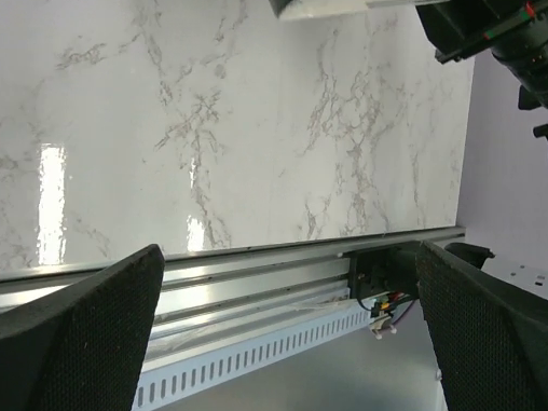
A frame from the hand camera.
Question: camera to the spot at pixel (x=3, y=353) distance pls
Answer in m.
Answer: 0.071 meters.

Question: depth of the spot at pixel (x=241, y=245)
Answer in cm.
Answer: 43.5 centimeters.

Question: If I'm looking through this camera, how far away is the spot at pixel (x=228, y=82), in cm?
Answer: 39.8 centimeters.

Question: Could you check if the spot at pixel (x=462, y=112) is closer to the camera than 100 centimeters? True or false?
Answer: True.

